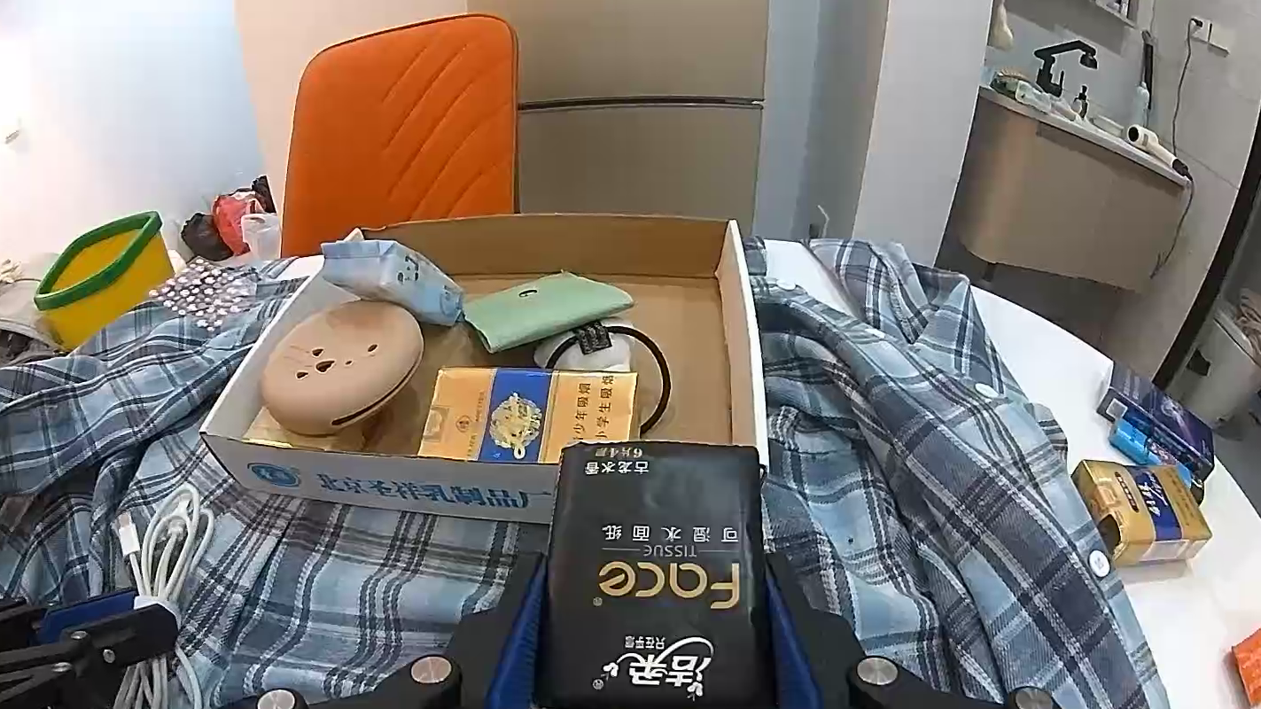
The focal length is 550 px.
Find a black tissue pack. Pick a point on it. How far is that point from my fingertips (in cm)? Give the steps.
Where the fingertips would meet: pixel (657, 575), depth ≈ 12.9 cm
Black tissue pack: pixel (656, 601), depth ≈ 10.2 cm
Forward = object depth - fingertip depth = 10.2 - 12.9 = -2.7 cm
Right of the fingertips ≈ -0.1 cm
Down from the fingertips ≈ -0.2 cm
Distance = sqrt(forward^2 + right^2 + down^2) = sqrt((-2.7)^2 + (-0.1)^2 + (-0.2)^2) = 2.7 cm
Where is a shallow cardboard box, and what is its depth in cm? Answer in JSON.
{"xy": [681, 268], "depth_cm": 31.5}
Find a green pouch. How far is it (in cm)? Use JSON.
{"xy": [538, 308], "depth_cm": 25.1}
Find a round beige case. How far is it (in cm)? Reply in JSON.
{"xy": [346, 361], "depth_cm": 21.2}
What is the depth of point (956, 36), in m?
0.748
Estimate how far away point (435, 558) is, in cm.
19.2
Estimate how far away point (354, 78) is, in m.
0.474
